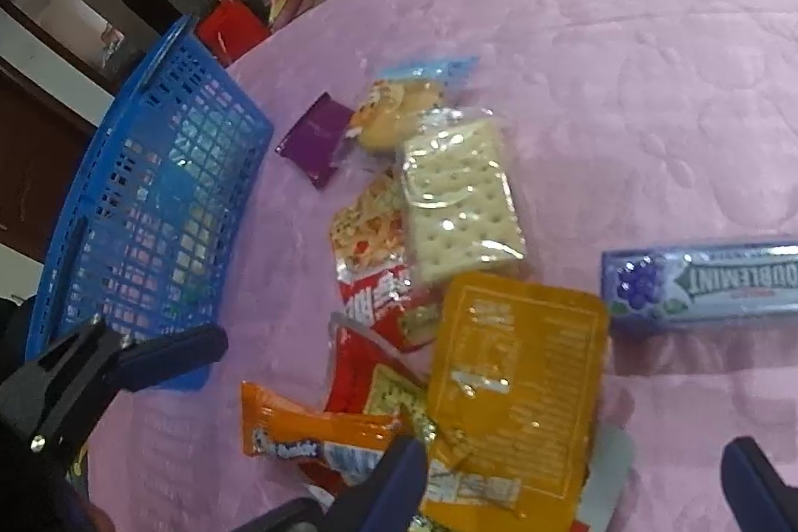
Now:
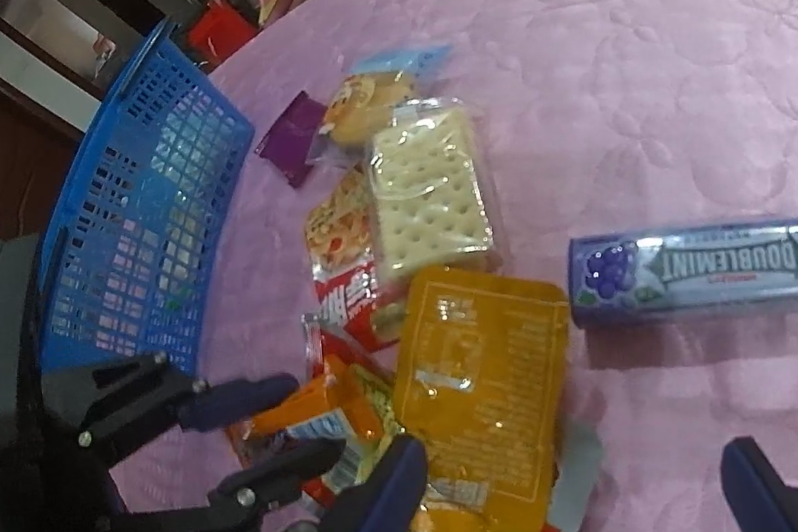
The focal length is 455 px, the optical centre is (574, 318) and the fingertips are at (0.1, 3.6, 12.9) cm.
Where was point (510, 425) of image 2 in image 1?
[543, 425]
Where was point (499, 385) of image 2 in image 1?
[535, 387]
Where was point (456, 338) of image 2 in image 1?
[493, 341]
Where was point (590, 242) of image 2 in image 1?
[621, 255]
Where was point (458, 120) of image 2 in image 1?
[490, 132]
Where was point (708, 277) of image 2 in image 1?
[731, 291]
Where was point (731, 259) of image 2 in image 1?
[752, 275]
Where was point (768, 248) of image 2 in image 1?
[787, 267]
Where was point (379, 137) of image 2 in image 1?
[410, 143]
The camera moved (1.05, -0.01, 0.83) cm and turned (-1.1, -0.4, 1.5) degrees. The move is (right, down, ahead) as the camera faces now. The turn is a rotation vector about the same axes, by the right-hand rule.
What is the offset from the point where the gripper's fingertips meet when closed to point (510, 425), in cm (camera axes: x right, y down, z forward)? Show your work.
Match in image 1: (543, 425)
Lens distortion: small
With the camera's turn undone = (543, 425) rotated by (1.1, 0.4, -1.5) degrees = (549, 417)
Shift in x = 549 - 510 = 39 px
Pixels from centre = 549 - 574 = -25 px
Depth = (focal length * move right - pixels from centre * move ahead) / shift = (455 * 1.05 - (-25) * 0.83) / 39 = (477.75 - (-20.75)) / 39 = 498.5 / 39 = 12.8 cm
Right of the camera = (x - centre x) * depth / focal length = (510 - 574) * 12.8 / 455 = -1.8 cm
Down from the camera = (y - centre y) * depth / focal length = (425 - 318) * 12.8 / 455 = 3.0 cm
From the fingertips = (right, down, depth) - fingertips = (-1.8, 3.0, 12.8) - (0.1, 3.6, 12.9) = (-1.9, -0.6, -0.1) cm
Would the fingertips close on that exact spot? yes
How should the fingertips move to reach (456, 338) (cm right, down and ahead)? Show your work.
Match in image 1: (493, 341)
Lens distortion: small
With the camera's turn undone = (493, 341) rotated by (1.1, 0.4, -1.5) degrees = (497, 334)
Shift in x = 497 - 456 = 41 px
Pixels from centre = 497 - 574 = -77 px
Depth = (focal length * move right - pixels from centre * move ahead) / shift = (455 * 1.05 - (-77) * 0.83) / 41 = (477.75 - (-63.91)) / 41 = 541.66 / 41 = 13.2 cm
Right of the camera = (x - centre x) * depth / focal length = (456 - 574) * 13.2 / 455 = -3.4 cm
Down from the camera = (y - centre y) * depth / focal length = (338 - 318) * 13.2 / 455 = 0.6 cm
From the fingertips = (right, down, depth) - fingertips = (-3.4, 0.6, 13.2) - (0.1, 3.6, 12.9) = (-3.5, -3.0, 0.3) cm
Would the fingertips close on that exact spot? no
